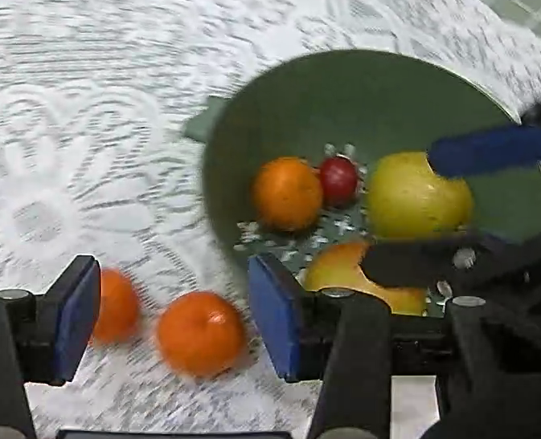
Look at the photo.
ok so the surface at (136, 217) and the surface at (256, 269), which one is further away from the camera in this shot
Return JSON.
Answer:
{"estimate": "surface at (136, 217)"}
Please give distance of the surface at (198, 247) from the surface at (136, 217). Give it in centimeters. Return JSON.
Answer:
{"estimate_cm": 4.6}
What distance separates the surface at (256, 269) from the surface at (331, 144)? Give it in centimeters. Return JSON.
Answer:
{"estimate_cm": 27.6}
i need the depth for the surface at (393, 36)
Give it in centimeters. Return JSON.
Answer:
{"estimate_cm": 49.7}
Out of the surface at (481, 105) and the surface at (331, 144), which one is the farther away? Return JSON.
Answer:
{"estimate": "surface at (331, 144)"}
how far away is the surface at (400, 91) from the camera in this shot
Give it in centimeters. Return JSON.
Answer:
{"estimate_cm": 37.8}
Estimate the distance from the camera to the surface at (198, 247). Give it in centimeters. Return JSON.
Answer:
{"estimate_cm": 37.4}
